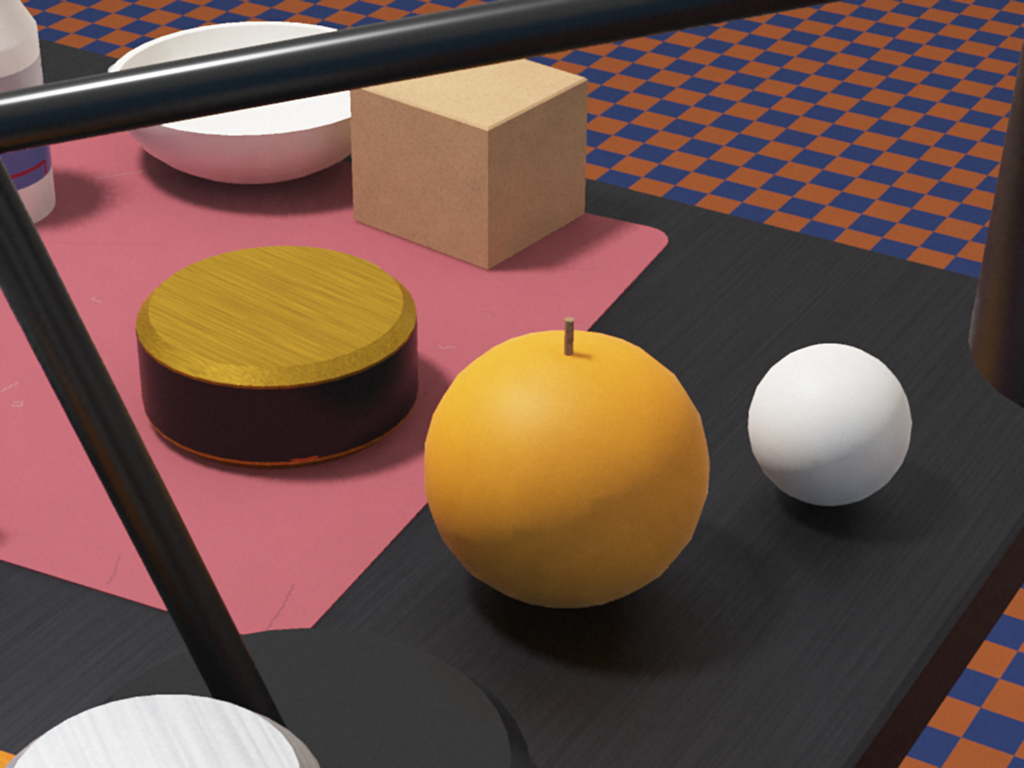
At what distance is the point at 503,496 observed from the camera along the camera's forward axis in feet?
1.875

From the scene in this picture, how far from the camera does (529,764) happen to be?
53.3 centimetres

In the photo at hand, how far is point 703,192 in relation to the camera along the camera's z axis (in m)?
2.345

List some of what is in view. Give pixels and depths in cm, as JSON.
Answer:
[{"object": "ball", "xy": [829, 425], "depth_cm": 62.5}, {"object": "can", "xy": [278, 356], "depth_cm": 65.5}]

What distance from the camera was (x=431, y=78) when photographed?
78.6 centimetres

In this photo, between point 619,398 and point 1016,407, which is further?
point 1016,407

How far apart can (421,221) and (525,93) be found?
0.058m

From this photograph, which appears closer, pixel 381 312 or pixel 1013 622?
pixel 381 312

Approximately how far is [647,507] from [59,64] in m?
0.454

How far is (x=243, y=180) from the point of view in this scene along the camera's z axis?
818 millimetres

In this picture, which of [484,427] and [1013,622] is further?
[1013,622]

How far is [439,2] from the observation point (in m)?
2.810

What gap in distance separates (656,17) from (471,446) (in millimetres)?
175

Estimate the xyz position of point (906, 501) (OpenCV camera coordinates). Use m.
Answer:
(0.115, 0.034, 0.656)

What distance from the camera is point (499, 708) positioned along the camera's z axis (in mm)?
547

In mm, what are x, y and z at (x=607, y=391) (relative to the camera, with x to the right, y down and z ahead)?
(24, 2, 576)

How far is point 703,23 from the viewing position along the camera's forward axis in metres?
0.432

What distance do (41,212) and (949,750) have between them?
3.136ft
